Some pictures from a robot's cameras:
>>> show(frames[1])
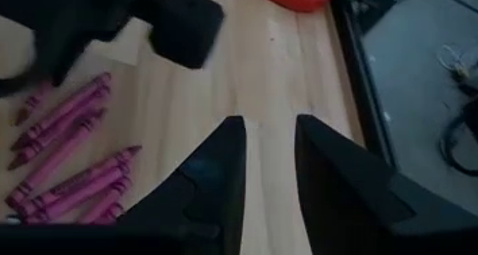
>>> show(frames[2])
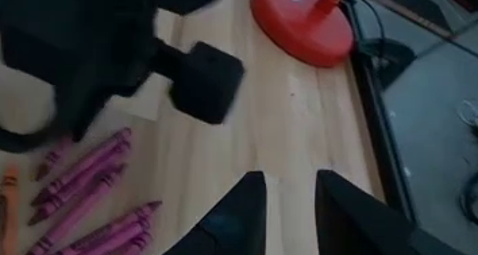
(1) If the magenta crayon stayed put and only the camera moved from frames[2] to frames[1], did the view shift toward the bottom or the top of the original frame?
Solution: the bottom
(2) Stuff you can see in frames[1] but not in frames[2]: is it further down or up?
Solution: down
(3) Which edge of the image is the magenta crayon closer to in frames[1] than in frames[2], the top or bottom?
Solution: top
